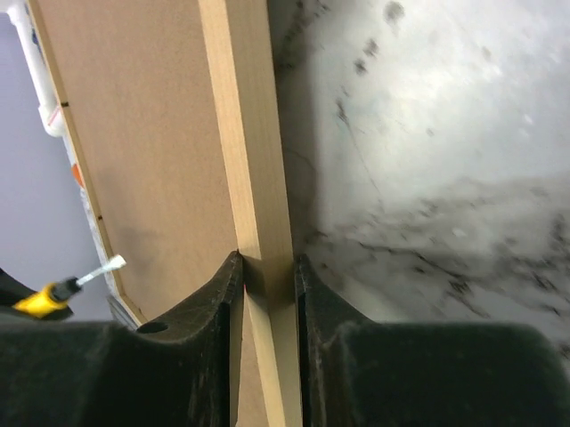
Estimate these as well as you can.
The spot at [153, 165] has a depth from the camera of 23.2 centimeters.
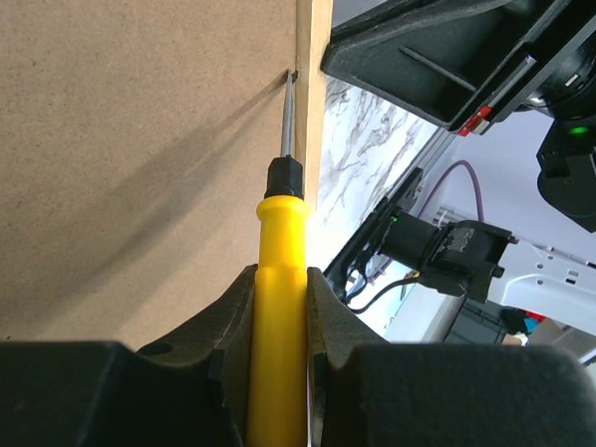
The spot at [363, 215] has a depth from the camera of 43.7 centimeters.
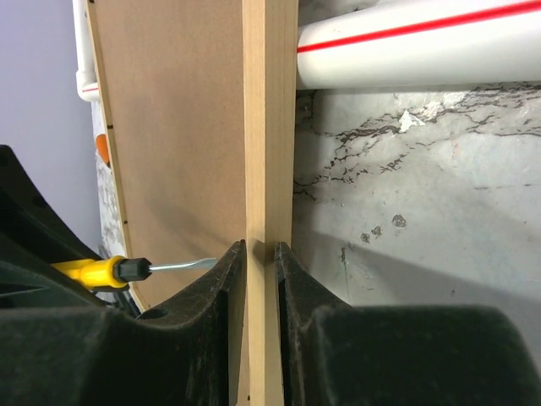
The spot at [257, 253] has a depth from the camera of 15.0 centimeters.
